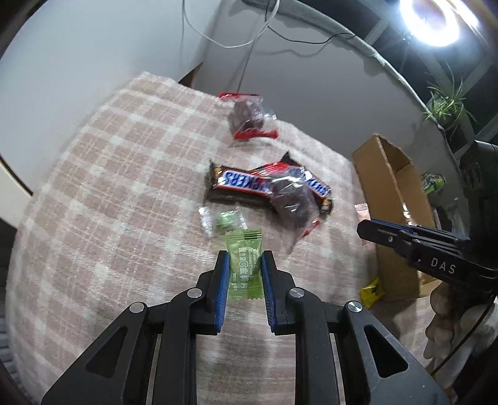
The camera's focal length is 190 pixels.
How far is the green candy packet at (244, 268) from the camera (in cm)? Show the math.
Physical span ~ 4.6 cm
Edges: (243, 229), (245, 299)
Apparent span = sqrt((245 - 243)**2 + (299 - 229)**2) = 70 px
Depth = focal length * physical span / apparent span = 190 * 4.6 / 70 = 12.5 cm
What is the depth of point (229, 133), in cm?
20.8
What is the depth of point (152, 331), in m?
0.062
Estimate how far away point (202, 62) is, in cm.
50.9
